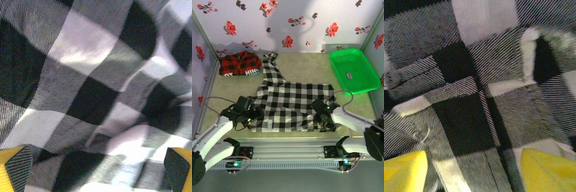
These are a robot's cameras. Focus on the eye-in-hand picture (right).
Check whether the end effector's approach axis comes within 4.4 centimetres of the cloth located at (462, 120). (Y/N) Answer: Y.
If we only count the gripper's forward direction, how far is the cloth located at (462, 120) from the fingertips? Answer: 6 millimetres more.
